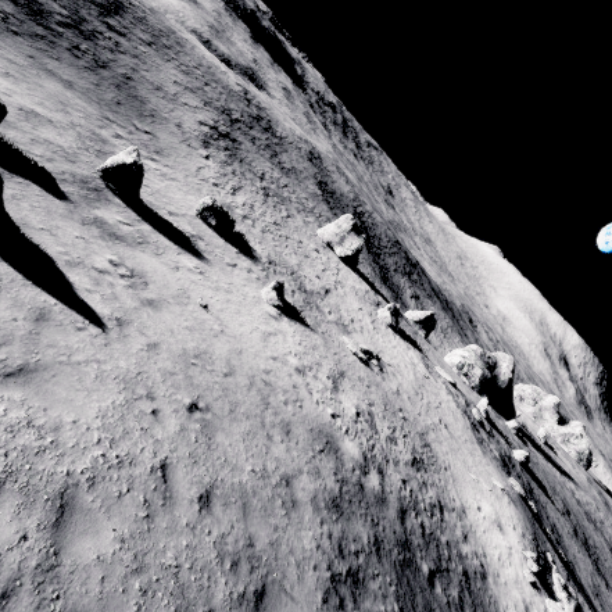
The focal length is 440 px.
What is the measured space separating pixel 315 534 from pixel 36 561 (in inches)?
273

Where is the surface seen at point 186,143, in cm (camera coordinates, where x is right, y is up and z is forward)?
(-1167, 1587, 4123)

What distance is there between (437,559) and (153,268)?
47.0ft

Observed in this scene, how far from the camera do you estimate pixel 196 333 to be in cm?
1411

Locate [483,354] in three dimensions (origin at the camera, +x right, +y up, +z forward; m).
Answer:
(23.92, -6.28, 63.50)

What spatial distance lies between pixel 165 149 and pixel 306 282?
55.5ft

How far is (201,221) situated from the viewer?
91.5 feet

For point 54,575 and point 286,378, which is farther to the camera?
point 286,378

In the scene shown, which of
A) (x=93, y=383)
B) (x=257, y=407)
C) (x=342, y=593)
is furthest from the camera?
(x=257, y=407)

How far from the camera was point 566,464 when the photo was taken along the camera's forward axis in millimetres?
82726

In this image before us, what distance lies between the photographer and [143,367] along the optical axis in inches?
407

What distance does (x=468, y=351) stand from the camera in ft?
205

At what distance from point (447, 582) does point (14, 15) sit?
40695mm

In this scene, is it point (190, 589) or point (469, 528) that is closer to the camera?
point (190, 589)

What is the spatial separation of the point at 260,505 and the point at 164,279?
897cm

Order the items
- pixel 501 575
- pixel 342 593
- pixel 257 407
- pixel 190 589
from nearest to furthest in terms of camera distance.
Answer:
pixel 190 589 < pixel 342 593 < pixel 257 407 < pixel 501 575

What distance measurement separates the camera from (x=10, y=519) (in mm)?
5732

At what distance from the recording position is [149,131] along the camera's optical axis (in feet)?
119

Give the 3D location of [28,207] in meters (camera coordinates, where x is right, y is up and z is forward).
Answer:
(-8.31, 2.96, 12.44)

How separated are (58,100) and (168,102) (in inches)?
786

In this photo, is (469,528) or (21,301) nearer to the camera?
(21,301)

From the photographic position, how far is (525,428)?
7736 cm

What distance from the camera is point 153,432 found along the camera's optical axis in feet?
29.4
